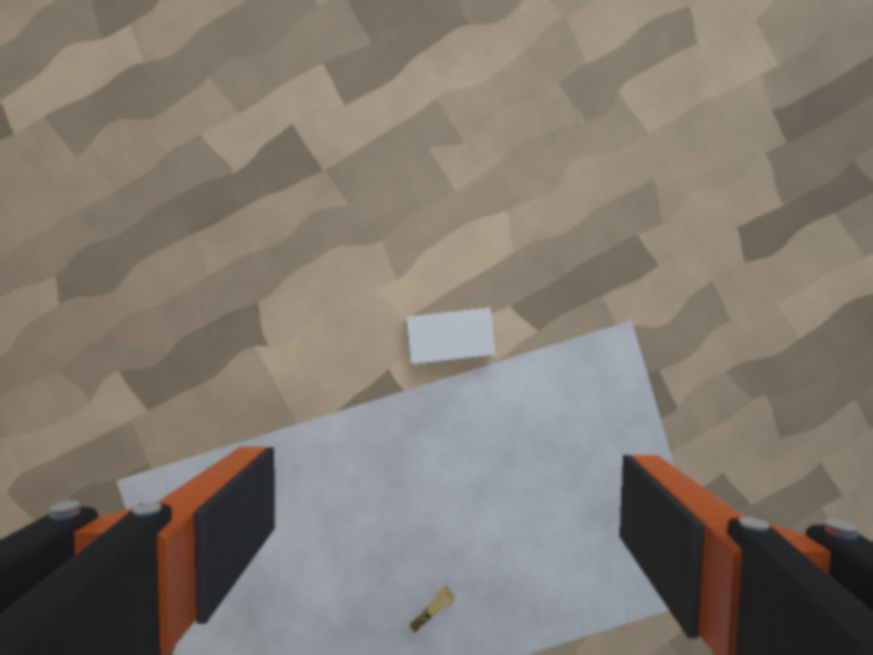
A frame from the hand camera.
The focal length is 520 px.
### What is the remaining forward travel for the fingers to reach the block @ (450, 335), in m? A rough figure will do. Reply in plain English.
Depth-wise, along the approach, the block @ (450, 335) lies in front of the fingers by 0.23 meters.

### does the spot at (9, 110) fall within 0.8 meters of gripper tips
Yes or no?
yes

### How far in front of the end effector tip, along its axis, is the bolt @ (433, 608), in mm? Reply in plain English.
Measured along the approach axis, the fingertips are short of the bolt @ (433, 608) by 234 millimeters.

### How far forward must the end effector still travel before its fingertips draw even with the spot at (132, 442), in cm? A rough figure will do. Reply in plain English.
The spot at (132, 442) lies ahead of the gripper tips, along the gripper axis, by 24 centimeters.

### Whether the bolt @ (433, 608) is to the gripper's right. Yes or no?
no

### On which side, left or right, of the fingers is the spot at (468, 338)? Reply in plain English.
Horizontally, the spot at (468, 338) is offset from the gripper to the right.

